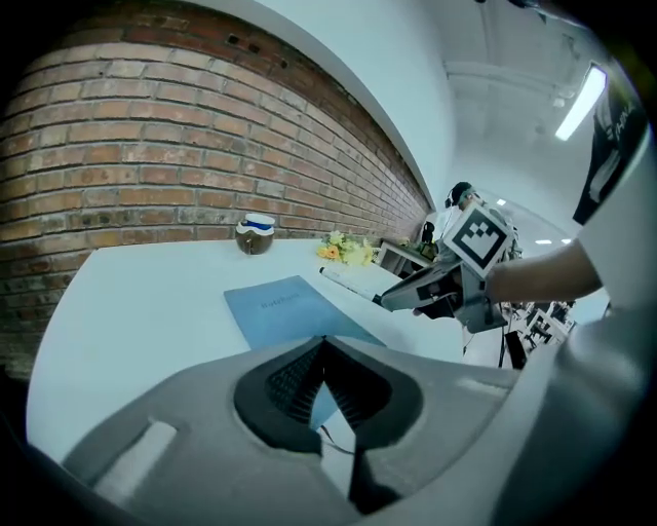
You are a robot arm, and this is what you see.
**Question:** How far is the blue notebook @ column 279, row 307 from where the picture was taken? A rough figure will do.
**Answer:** 23 cm

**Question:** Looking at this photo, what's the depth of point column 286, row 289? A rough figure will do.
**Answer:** 27 cm

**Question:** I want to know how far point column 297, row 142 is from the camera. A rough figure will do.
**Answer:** 51 cm

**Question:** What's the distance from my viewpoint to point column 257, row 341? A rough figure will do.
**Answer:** 16 cm

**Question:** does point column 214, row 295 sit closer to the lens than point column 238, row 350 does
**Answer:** no

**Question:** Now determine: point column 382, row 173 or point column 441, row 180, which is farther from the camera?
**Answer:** point column 441, row 180

